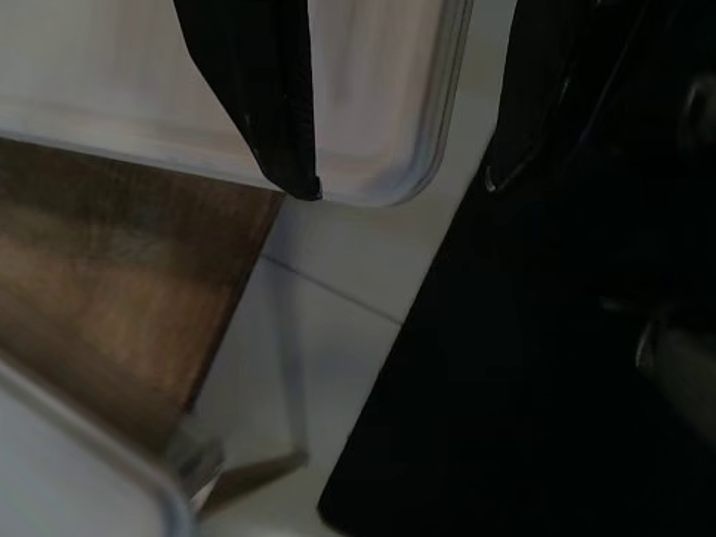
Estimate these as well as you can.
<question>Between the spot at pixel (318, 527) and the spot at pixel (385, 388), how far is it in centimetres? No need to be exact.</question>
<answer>20 centimeters.</answer>
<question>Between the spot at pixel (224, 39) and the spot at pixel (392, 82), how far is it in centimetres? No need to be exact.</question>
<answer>10 centimeters.</answer>
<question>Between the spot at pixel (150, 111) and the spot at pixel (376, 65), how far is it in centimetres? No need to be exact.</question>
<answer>7 centimeters.</answer>
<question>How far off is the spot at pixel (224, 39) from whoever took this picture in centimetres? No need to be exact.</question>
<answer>7 centimeters.</answer>
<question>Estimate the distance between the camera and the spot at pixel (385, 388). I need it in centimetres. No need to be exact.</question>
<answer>82 centimeters.</answer>
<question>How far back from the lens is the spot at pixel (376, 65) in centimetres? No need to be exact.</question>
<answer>17 centimeters.</answer>
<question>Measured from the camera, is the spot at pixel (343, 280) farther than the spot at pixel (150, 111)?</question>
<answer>Yes.</answer>
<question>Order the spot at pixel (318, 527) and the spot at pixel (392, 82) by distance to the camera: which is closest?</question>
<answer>The spot at pixel (392, 82).</answer>
